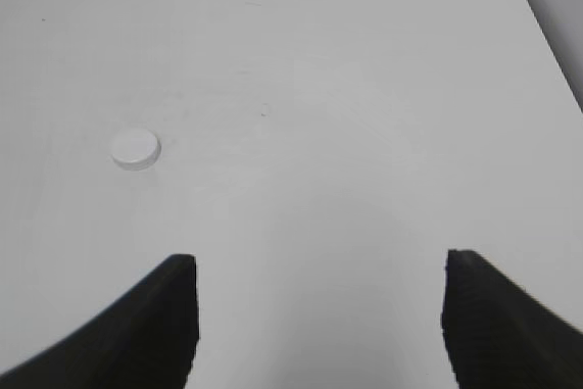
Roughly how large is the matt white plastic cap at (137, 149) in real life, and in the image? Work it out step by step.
Actual size ≈ 4.0 cm
Edges: (111, 149), (160, 149)
Apparent size = 160 − 111 = 49 px
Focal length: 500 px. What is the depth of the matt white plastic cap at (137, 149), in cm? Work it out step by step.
Distance = focal length × actual size ÷ apparent size = 500 × 4.0 ÷ 49 = 40.8 cm
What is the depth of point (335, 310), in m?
0.367
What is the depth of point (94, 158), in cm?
43.2
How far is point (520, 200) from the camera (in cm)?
43.7
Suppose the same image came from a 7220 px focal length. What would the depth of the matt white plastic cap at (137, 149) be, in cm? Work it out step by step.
Distance = focal length × actual size ÷ apparent size = 7220 × 4.0 ÷ 49 = 589.4 cm
